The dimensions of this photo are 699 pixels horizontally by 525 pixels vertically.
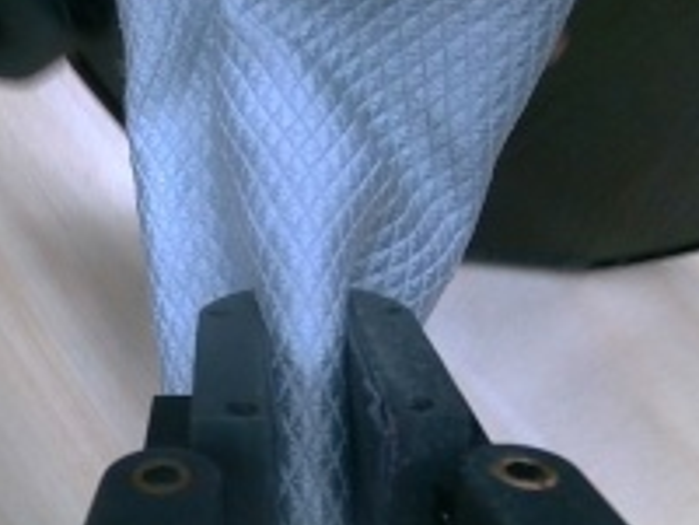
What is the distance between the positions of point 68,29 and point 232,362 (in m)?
0.082

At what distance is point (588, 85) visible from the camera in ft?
0.498

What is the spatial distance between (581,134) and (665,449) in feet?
0.330

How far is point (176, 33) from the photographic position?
0.336 feet

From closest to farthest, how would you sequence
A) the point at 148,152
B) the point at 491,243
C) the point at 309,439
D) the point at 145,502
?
the point at 145,502, the point at 309,439, the point at 148,152, the point at 491,243

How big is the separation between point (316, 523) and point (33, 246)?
0.150 metres

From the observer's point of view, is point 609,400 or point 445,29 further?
point 609,400

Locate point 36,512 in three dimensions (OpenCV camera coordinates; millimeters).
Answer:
(-80, 64, 181)

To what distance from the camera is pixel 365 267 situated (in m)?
0.098

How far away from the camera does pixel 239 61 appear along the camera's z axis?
0.308ft

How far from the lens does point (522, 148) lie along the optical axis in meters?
0.171

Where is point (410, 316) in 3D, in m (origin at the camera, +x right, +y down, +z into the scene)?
(0.007, 0.006, 0.089)

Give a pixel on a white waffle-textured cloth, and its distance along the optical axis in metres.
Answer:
[316, 85], 0.093 metres

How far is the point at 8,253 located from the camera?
200mm

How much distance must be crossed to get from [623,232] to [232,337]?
0.140 meters

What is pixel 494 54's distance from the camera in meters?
0.101

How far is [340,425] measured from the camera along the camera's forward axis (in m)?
0.084

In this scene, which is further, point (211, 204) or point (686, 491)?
point (686, 491)
